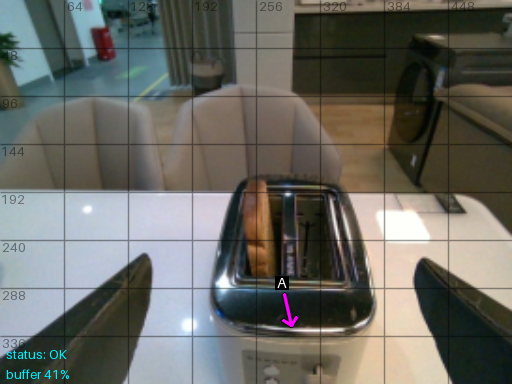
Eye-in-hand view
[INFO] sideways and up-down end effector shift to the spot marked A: 2.1cm to the right and 15.1cm down
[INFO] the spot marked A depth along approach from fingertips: 9.5cm
